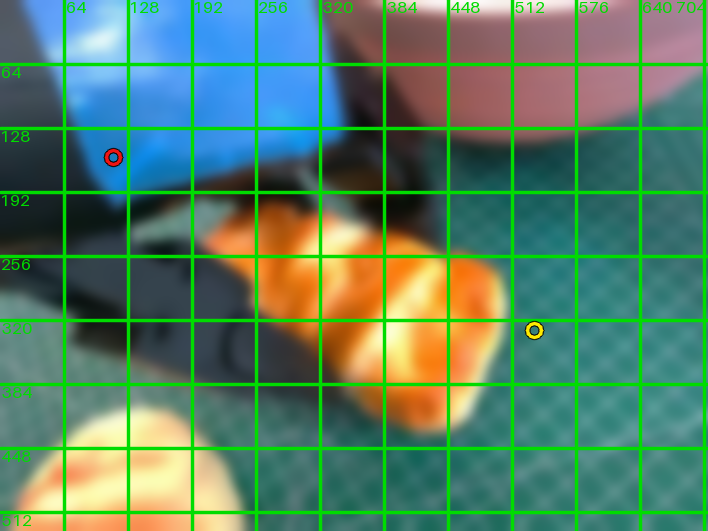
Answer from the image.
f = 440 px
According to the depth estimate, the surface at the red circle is 54 mm from the camera.
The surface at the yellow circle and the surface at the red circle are 148 mm apart.
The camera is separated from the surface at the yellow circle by 160 mm.
